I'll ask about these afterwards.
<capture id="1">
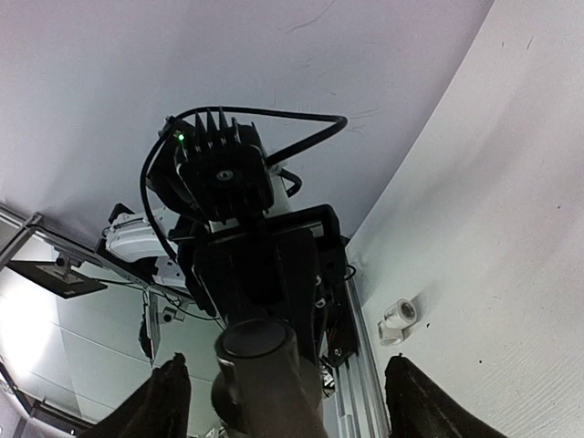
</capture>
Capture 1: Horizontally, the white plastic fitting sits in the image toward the right.
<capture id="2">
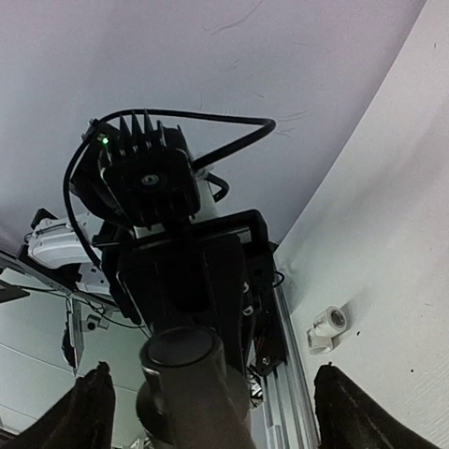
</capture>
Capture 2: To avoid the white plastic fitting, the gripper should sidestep left.
